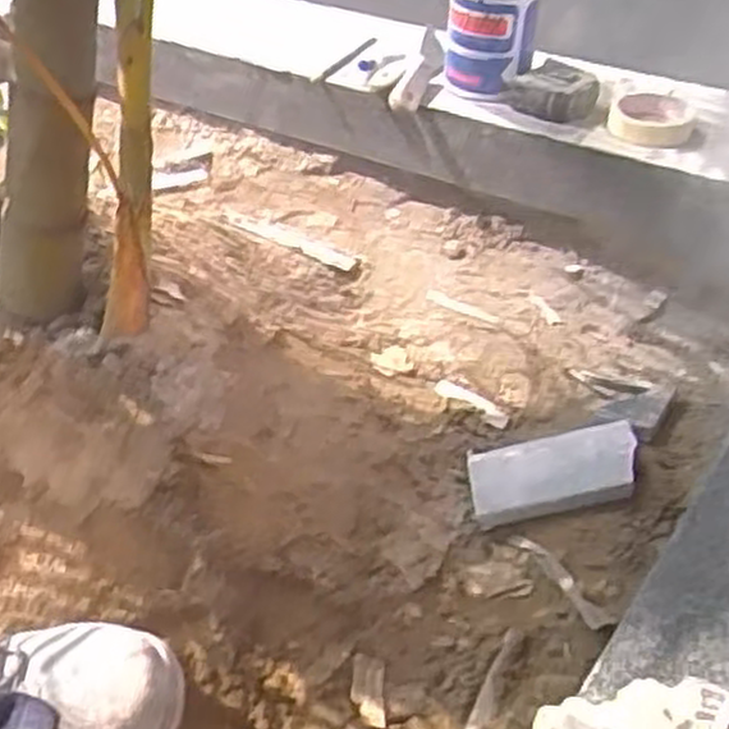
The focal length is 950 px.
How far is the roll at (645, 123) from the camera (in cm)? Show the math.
Opposite edges: (608, 113), (695, 128)
Physical span: about 9.8 cm
Span in pixels = sqrt((695 - 608)^2 + (128 - 113)^2) = 88 px
Depth = focal length * physical span / span in pixels = 950 * 9.8 / 88 = 105.8 cm
